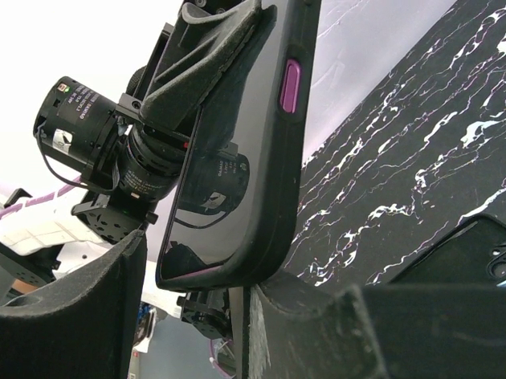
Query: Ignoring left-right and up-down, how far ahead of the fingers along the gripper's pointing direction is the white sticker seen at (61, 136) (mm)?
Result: About 124mm
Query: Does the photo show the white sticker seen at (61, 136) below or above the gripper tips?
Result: Above
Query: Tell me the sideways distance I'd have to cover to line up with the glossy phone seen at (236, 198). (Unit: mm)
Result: Right: 17mm
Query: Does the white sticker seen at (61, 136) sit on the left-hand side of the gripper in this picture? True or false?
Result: True
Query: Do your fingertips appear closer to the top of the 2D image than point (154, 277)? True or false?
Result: True
